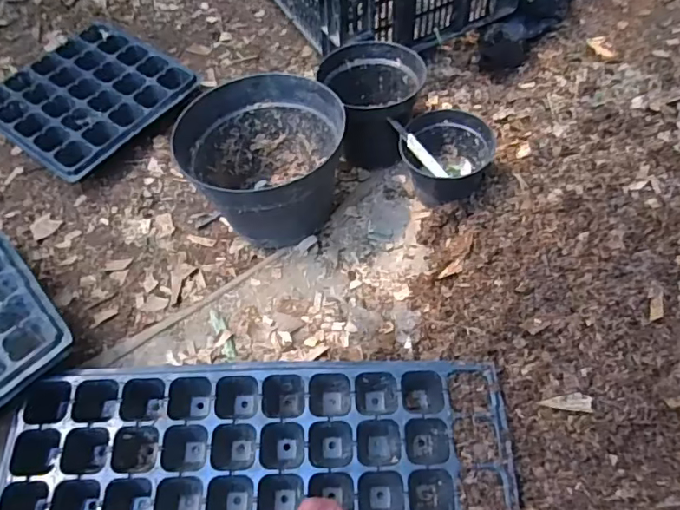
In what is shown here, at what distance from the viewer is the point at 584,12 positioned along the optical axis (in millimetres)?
1072

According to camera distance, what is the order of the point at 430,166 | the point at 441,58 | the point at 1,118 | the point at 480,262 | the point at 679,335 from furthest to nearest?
the point at 441,58 → the point at 1,118 → the point at 430,166 → the point at 480,262 → the point at 679,335

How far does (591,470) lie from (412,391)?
204 mm

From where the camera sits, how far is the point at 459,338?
0.629 meters

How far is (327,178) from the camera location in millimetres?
684

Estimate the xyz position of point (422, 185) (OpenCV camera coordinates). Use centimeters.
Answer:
(12.1, -10.1, 76.3)

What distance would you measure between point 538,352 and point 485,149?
30.3 cm

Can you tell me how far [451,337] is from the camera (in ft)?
2.069

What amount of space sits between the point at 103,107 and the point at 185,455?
1.899ft

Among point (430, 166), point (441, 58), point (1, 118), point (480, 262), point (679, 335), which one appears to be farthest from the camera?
point (441, 58)

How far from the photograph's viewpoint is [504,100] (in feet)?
3.006

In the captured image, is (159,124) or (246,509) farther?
(159,124)

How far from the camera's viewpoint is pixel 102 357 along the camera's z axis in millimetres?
673

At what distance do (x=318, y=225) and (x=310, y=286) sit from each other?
0.088m

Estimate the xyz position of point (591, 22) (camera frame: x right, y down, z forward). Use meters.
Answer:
(0.511, -0.471, 1.054)

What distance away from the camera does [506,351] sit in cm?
62.7

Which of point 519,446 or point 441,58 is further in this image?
point 441,58

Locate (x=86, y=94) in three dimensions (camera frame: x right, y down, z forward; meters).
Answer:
(-0.420, -0.267, 0.894)

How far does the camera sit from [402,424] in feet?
1.894

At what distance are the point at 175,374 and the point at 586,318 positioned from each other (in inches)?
18.51

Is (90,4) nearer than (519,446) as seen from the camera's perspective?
No

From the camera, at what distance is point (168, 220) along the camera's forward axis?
2.637 feet

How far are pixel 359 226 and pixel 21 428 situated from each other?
1.552ft
